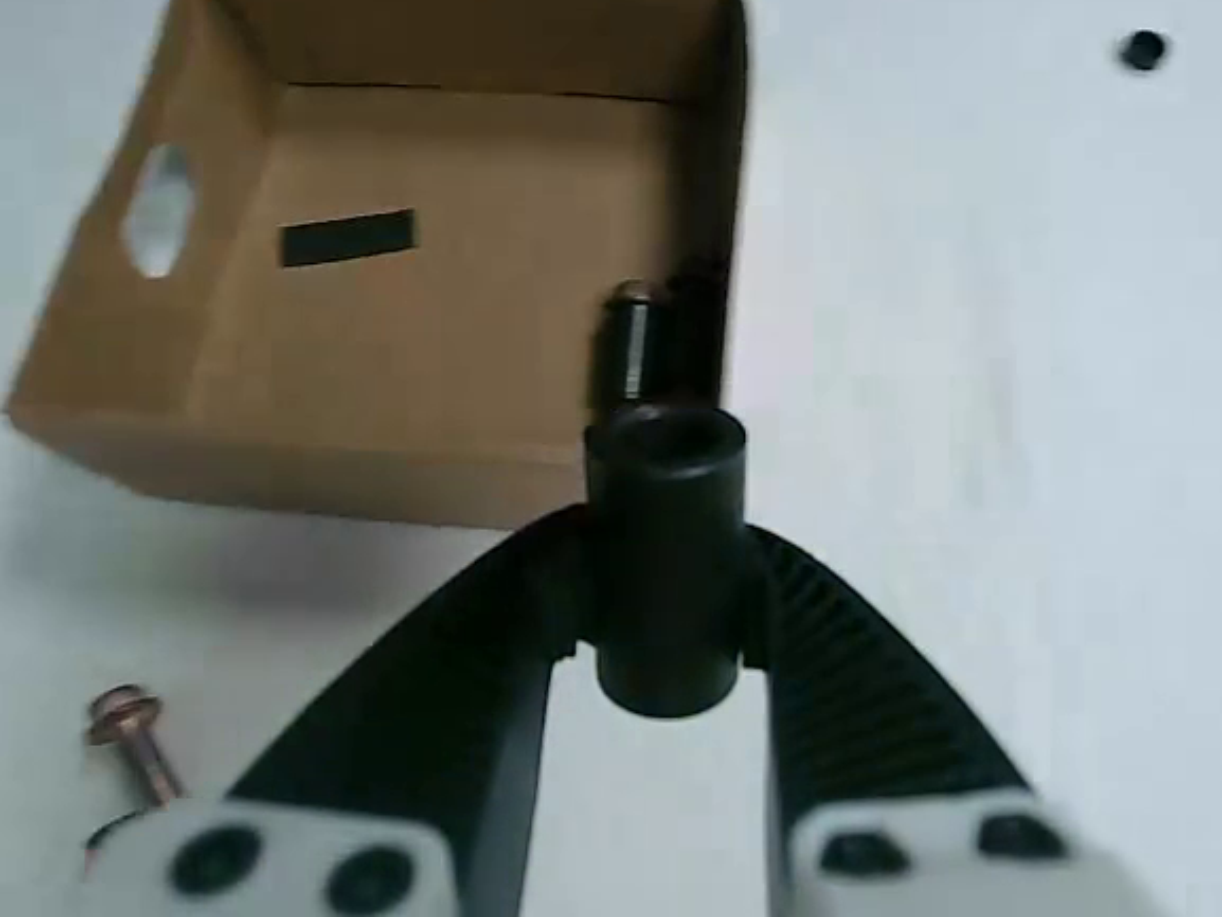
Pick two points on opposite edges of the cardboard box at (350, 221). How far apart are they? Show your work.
Physical size: about 20.7 cm
Edge pixels: (91, 200), (729, 252)
Size in the image = sqrt((729 - 91)^2 + (252 - 200)^2) = 640 px
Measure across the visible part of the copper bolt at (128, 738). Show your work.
Physical size: about 2.9 cm
Edge pixels: (116, 689), (140, 786)
Size in the image = sqrt((140 - 116)^2 + (786 - 689)^2) = 100 px
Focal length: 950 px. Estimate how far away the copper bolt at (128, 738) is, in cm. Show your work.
Depth = focal length * physical size / size in the image = 950 * 2.9 / 100 = 27.6 cm
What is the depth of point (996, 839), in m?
0.078
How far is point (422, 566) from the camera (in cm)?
29.4
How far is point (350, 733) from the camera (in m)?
0.091
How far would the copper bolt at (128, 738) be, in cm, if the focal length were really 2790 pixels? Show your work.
Depth = focal length * physical size / size in the image = 2790 * 2.9 / 100 = 80.9 cm
